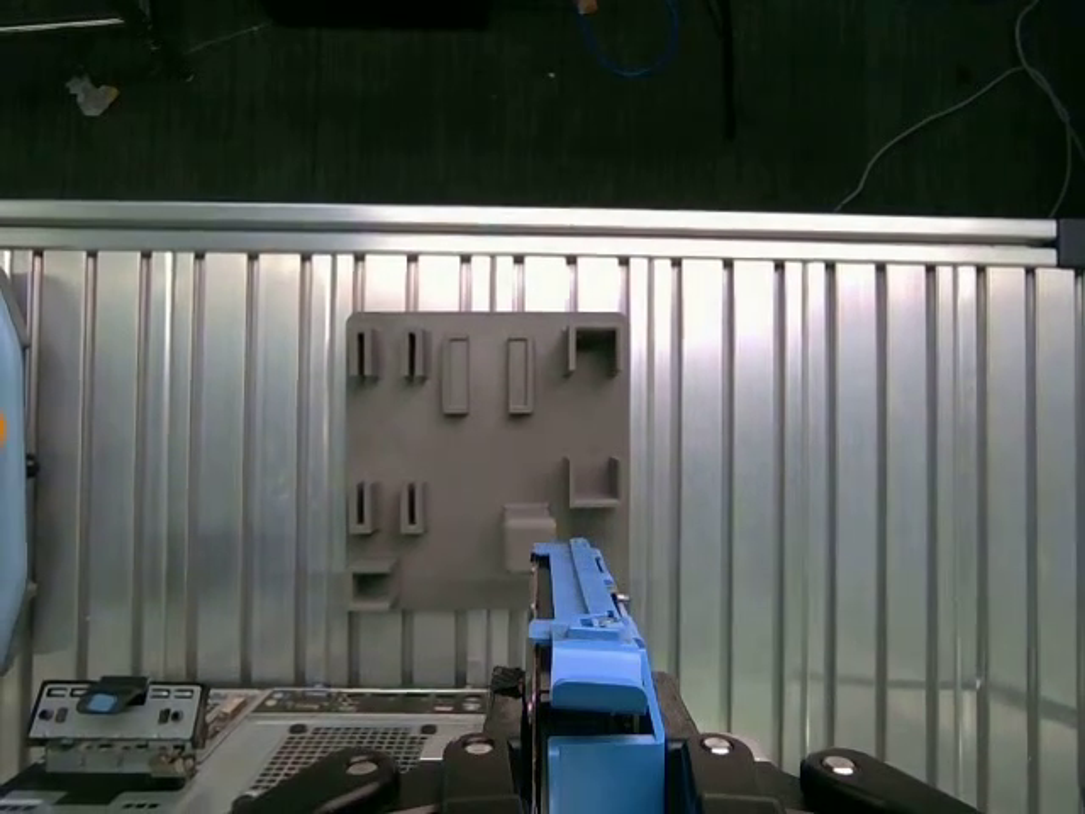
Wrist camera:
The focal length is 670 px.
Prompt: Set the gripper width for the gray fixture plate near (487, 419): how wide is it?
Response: 7.9 inches

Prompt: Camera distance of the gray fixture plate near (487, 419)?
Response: 19.2 inches

